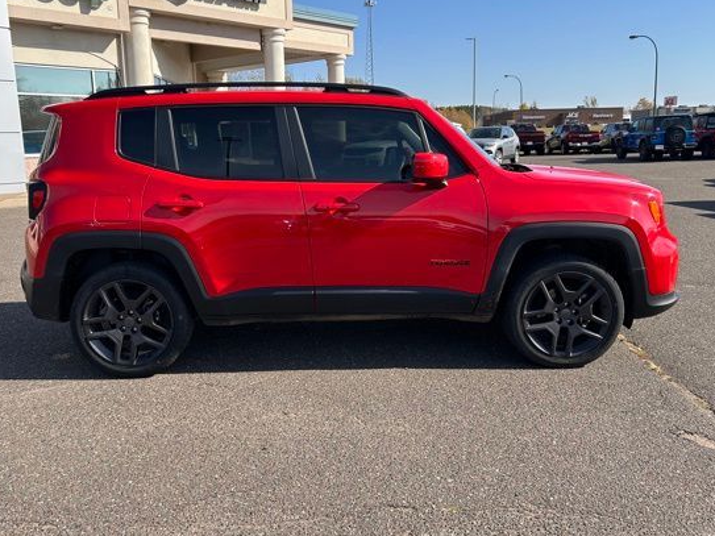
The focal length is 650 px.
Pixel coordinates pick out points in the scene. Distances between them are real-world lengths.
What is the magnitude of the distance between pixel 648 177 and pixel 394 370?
16.5 metres

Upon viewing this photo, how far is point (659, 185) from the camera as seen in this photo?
16040 millimetres

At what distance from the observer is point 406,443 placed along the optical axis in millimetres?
3284

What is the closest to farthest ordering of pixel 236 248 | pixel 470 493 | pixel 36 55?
pixel 470 493 → pixel 236 248 → pixel 36 55

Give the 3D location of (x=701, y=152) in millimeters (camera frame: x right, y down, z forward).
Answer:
(14169, -4787, 26822)

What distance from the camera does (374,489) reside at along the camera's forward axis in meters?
2.89

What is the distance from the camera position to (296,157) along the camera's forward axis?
4.02 meters

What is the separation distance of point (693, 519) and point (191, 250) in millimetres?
2914

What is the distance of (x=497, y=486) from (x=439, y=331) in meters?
2.16

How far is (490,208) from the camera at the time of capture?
3988mm

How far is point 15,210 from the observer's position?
12.4 m

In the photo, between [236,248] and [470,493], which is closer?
[470,493]

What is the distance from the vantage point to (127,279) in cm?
403

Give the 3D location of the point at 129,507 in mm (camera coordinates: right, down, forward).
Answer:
(-968, 1017, 2753)

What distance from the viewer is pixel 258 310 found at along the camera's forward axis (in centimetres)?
408

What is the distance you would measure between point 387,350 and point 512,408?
3.74 feet

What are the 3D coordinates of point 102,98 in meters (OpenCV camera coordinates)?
(-1.65, -1.10, 4.10)

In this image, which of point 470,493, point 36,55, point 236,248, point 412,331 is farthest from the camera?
point 36,55

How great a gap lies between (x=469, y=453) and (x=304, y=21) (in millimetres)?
23464

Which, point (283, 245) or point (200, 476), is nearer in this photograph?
point (200, 476)

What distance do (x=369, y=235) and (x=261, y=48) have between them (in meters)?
19.4

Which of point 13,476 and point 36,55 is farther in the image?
point 36,55

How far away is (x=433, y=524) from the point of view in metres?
2.64
